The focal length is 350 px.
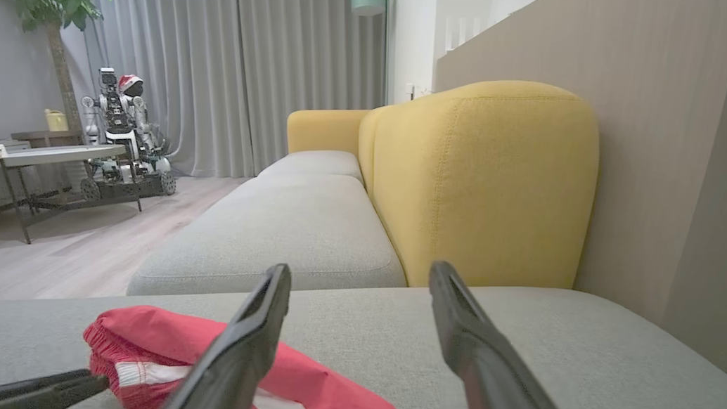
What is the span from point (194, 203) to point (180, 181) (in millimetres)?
997

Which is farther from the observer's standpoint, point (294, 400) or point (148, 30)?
point (148, 30)

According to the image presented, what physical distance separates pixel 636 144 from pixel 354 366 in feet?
1.704

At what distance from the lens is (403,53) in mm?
2508

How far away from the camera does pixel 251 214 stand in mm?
940

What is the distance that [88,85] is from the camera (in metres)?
3.046

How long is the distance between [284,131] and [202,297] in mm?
3260

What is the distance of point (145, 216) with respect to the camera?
2.233 meters

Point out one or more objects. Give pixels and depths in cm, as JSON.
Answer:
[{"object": "yellow backrest", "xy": [480, 180], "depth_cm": 57.1}, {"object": "garment", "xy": [318, 391], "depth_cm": 23.4}]

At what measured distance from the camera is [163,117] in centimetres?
349.8

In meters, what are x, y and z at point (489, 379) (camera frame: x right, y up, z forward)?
(0.025, -0.035, 0.070)

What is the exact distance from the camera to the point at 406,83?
2.406m

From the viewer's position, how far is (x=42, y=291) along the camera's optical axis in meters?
1.250

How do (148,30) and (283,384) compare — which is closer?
(283,384)

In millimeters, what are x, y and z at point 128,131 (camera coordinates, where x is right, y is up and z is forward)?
(-1751, 549, 2560)

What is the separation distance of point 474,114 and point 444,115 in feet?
0.169

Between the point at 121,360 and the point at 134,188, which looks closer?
the point at 121,360

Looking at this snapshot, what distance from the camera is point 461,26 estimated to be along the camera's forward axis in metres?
1.651
